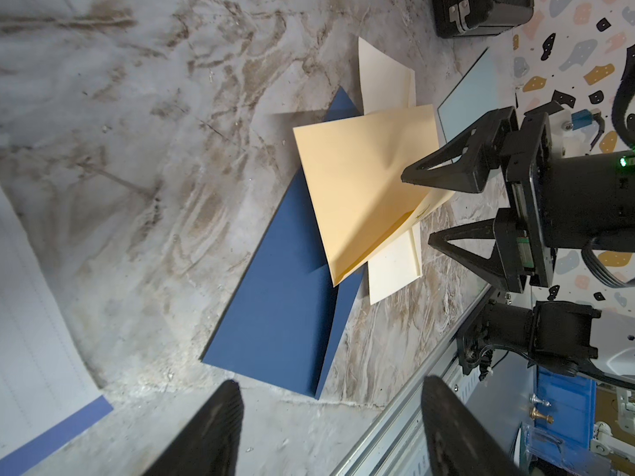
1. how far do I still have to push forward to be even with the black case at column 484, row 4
31.9 cm
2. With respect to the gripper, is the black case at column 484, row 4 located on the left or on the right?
Right
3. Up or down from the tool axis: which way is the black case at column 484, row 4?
Up
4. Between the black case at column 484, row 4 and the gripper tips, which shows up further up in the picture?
The black case at column 484, row 4
